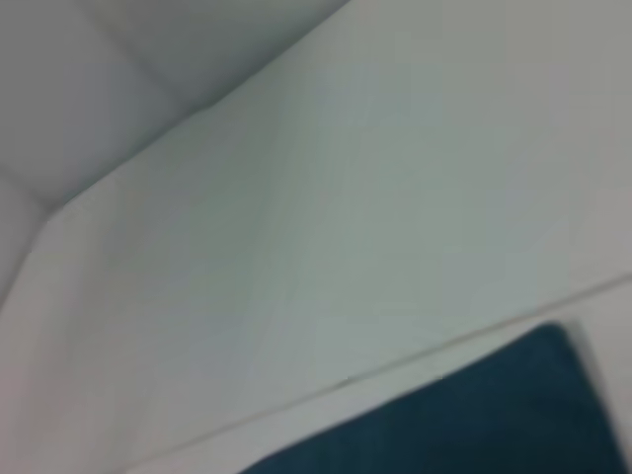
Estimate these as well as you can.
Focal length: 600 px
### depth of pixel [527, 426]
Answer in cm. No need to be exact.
Looks like 31 centimeters.

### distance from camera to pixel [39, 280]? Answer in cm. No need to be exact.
Looks like 96 centimeters.

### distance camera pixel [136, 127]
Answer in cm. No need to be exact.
The camera is 103 centimeters from pixel [136, 127].

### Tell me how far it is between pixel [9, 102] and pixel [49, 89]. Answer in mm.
My estimate is 82 millimeters.

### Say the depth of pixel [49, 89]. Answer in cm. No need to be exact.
Estimated at 99 centimeters.

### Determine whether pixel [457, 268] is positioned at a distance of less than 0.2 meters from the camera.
No.

